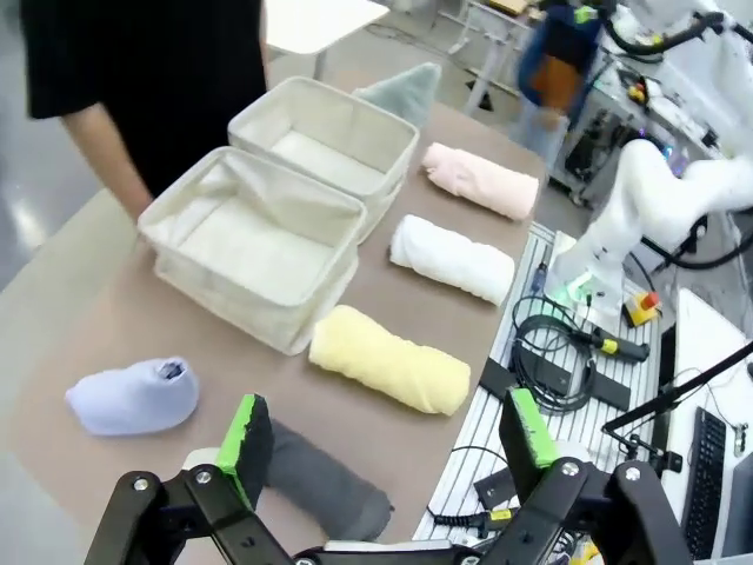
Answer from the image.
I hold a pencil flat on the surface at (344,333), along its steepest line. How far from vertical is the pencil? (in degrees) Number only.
87
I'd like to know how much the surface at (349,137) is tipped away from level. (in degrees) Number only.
85
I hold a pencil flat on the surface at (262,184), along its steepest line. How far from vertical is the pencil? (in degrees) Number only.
26
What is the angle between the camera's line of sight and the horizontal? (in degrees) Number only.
55
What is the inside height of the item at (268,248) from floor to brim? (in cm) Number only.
12.5
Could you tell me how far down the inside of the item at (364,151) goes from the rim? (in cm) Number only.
12.8
